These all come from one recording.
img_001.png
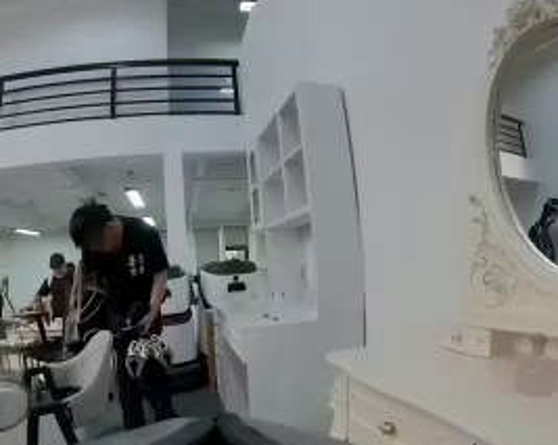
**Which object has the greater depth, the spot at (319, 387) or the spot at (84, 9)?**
The spot at (84, 9).

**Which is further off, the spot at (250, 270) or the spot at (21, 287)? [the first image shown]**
The spot at (21, 287).

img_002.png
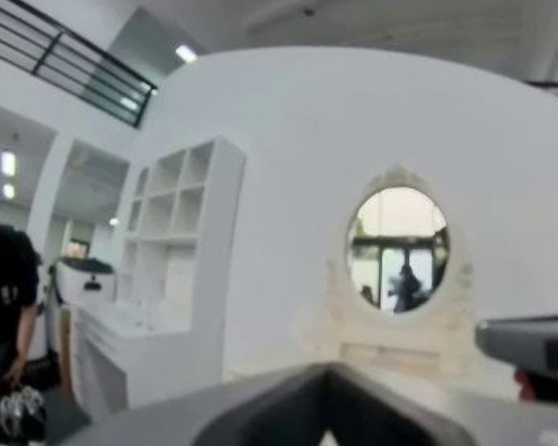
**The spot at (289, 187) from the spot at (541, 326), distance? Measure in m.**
Roughly 1.29m.

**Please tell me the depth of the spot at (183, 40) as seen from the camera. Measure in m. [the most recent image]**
Roughly 3.94m.

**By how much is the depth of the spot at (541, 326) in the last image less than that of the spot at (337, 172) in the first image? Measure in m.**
1.42m.

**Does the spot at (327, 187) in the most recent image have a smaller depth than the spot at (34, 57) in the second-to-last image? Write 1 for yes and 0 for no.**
1

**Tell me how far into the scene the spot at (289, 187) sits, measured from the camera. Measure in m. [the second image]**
Roughly 1.34m.

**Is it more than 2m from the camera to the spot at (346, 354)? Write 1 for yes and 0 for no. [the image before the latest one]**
0

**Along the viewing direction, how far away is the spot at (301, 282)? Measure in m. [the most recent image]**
Roughly 1.14m.

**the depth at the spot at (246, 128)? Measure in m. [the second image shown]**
Roughly 1.71m.

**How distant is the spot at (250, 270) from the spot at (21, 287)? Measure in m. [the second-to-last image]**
Roughly 5.49m.

